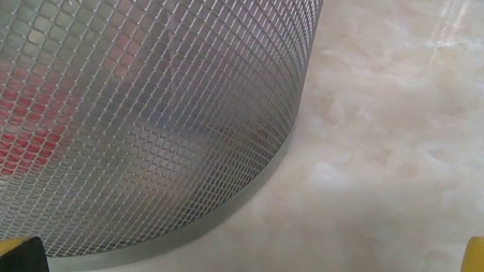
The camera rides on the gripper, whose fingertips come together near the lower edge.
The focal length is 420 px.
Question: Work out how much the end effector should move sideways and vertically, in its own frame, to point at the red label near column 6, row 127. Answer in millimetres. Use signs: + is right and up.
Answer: (-62, 21)

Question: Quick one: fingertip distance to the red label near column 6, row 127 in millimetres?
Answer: 69

